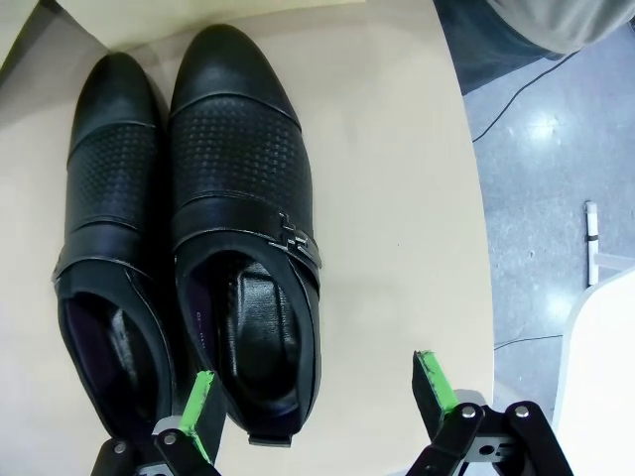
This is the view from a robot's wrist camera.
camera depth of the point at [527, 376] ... 1294 millimeters
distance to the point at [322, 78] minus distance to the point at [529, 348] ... -1029 millimeters
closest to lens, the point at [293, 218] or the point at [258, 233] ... the point at [258, 233]
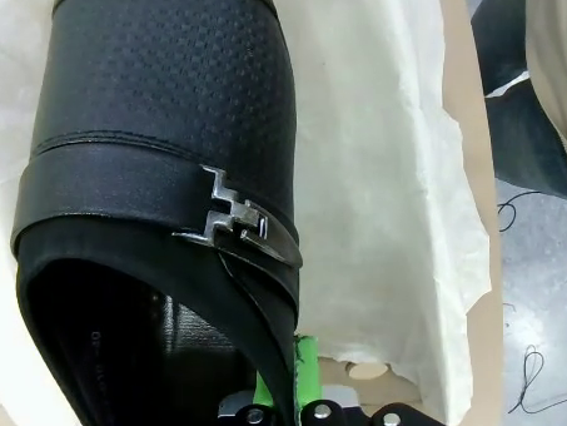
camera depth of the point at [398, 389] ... 242 millimeters
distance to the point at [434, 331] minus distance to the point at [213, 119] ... 77 millimeters
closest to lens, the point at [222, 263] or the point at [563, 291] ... the point at [222, 263]
